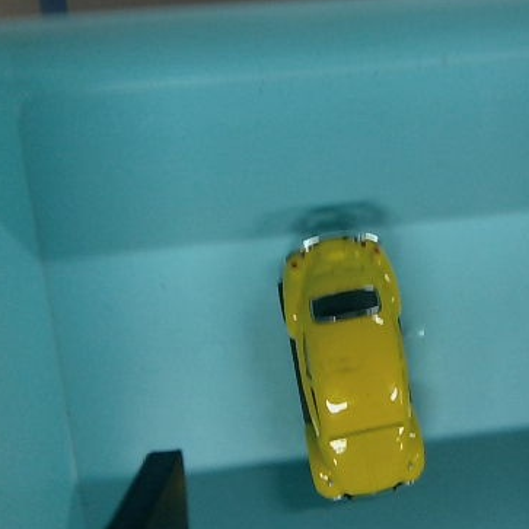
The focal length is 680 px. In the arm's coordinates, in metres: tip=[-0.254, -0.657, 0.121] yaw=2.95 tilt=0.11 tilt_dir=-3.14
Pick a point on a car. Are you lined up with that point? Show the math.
Car: pixel (338, 287)
Going straight down, the gripper lands at: (346, 360)
Offset right in the picture: about -0.002 m
Offset up in the picture: about 0.026 m
Picture right, in the arm's axes = (cos(yaw), sin(yaw)) = (cos(2.95), sin(2.95)) = (-0.982, 0.190)
Picture up, in the arm's axes = (-sin(yaw), cos(yaw)) = (-0.190, -0.982)
Move = offset right * picture right + offset up * picture up = -0.002 * (-0.982, 0.190) + 0.026 * (-0.190, -0.982) = (-0.003, -0.026) m
Target = tip + move = (-0.254, -0.657) + (-0.003, -0.026) = (-0.257, -0.683) m
Distance to move = sqrt((-0.003)^2 + (-0.026)^2) = 0.026 m
Lined up (within 0.02 m)? 0.026 >= 0.02, so no
